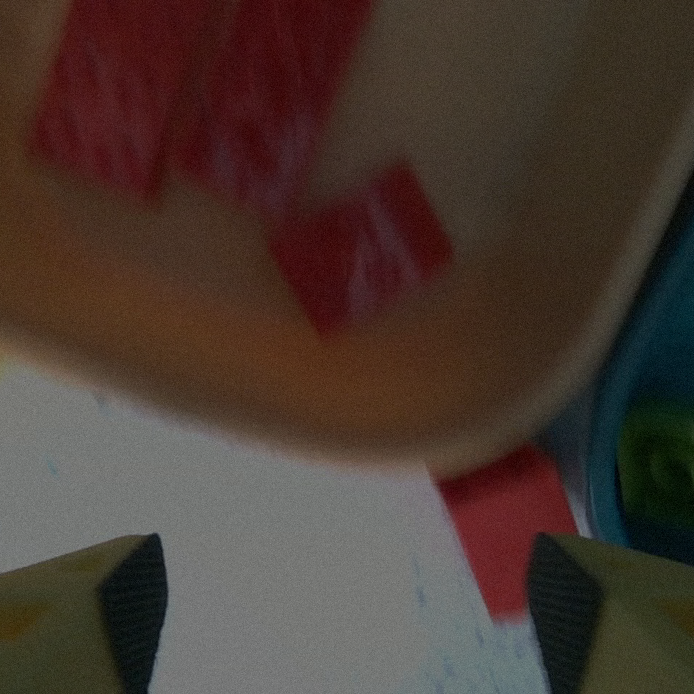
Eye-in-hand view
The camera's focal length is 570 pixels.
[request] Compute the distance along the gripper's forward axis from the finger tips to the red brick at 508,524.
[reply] 6 centimetres
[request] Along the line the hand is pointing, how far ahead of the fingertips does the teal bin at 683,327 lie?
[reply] 10 centimetres
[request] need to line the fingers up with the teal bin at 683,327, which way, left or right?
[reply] Right
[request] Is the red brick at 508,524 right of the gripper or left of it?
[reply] Right
